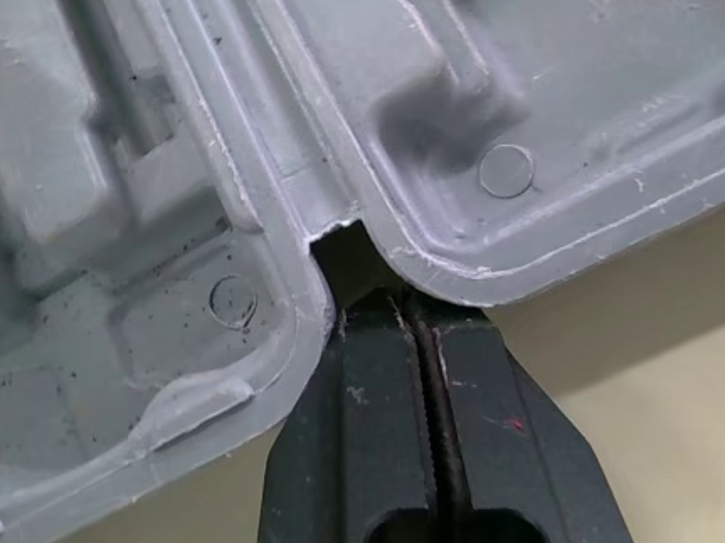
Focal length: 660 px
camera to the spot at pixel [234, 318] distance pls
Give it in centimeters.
10.2 cm, roughly.
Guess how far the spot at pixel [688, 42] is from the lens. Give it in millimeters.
The camera is 91 mm from the spot at pixel [688, 42].
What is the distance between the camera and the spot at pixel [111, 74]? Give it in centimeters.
Roughly 10.6 cm.
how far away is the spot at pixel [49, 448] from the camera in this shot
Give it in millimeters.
Estimated at 105 mm.
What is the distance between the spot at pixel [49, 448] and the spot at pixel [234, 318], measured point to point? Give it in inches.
The distance is about 1.5 in.
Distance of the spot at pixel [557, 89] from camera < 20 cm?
Yes
